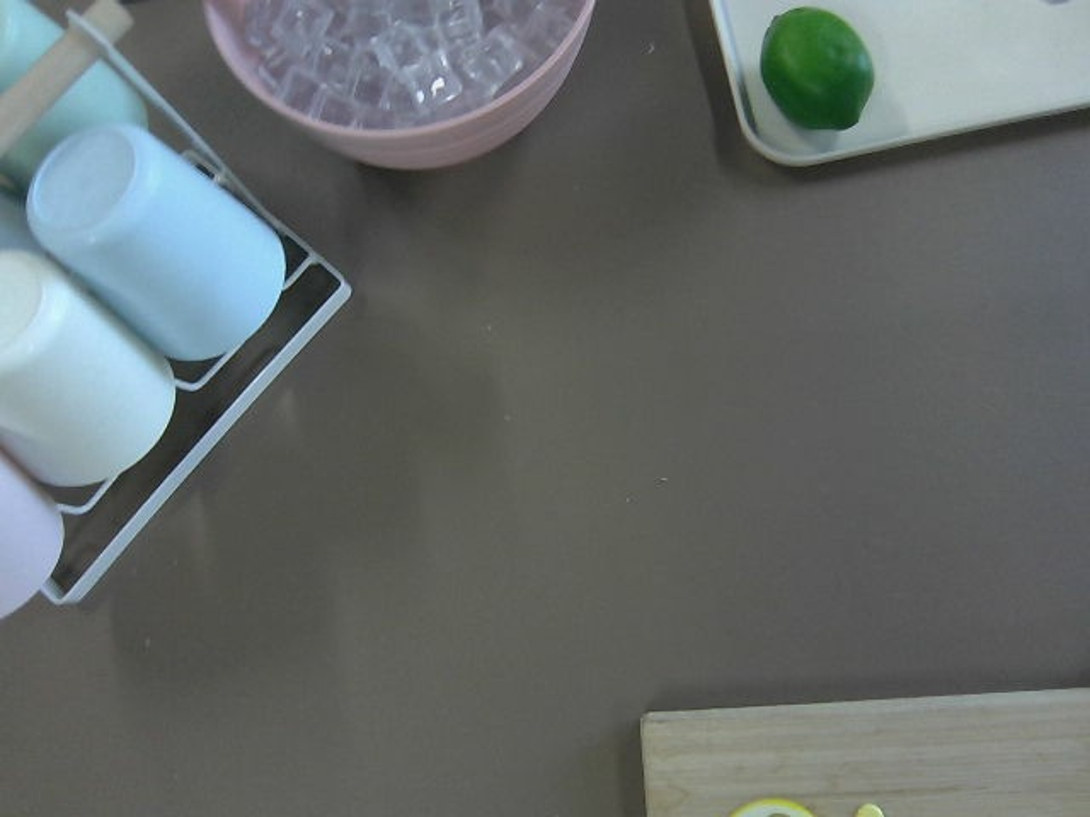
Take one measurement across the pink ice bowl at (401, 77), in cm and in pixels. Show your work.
Actual size: about 15.5 cm
Edge pixels: (244, 85), (559, 85)
Size in pixels = 559 - 244 = 315 px
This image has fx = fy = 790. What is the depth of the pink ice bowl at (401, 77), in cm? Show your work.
Depth = focal length * actual size / size in pixels = 790 * 15.5 / 315 = 38.9 cm
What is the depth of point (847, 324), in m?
0.434
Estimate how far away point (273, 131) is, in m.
0.484
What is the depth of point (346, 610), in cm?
42.1
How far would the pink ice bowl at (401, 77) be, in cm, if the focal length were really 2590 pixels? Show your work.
Depth = focal length * actual size / size in pixels = 2590 * 15.5 / 315 = 127.4 cm
